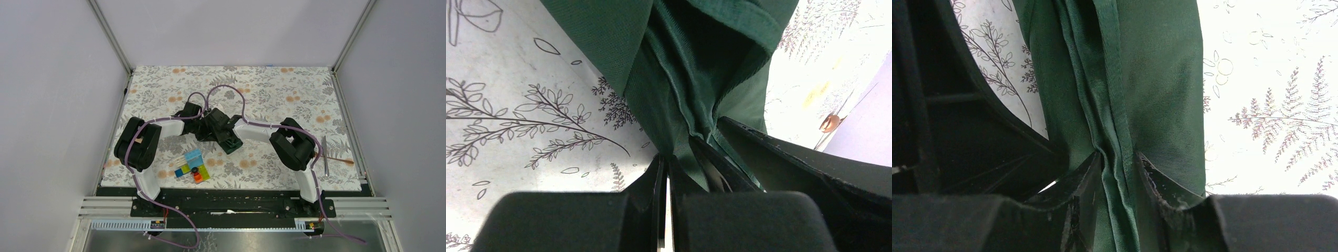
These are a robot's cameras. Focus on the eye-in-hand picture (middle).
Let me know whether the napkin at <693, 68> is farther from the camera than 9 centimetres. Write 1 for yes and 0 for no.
1
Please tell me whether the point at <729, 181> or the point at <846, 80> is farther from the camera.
the point at <846, 80>
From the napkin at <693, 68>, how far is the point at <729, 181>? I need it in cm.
6.3 centimetres
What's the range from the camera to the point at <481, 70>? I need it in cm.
6.8 centimetres
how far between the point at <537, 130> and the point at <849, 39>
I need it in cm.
34.2 centimetres
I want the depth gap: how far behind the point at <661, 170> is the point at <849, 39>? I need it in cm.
16.0 centimetres
